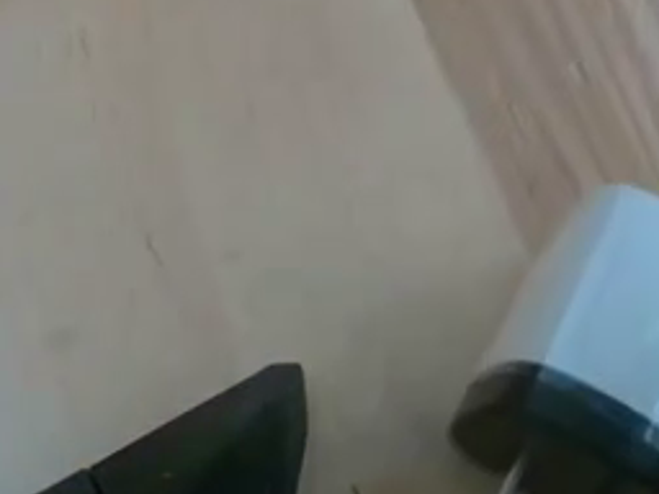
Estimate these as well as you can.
**Question:** The white charger plug at (634,353) or the spot at pixel (111,91): which one is nearer the camera?
**Answer:** the white charger plug at (634,353)

**Question:** How far is the spot at pixel (11,335) from where the picture was taken? No need to be exact. Write numbers in words.
**Answer:** one hundred fifteen millimetres

**Question:** Which is the more distant of the spot at pixel (55,299) and the spot at pixel (634,492)?
**Answer:** the spot at pixel (55,299)

**Question:** Can you tell how far the spot at pixel (14,407) is from the camera? No need to be exact. Write numbers in words.
**Answer:** one hundred twelve millimetres

**Question:** How far from the camera would you say the spot at pixel (155,343) is? No need to be exact. Write numbers in words.
**Answer:** one hundred sixteen millimetres

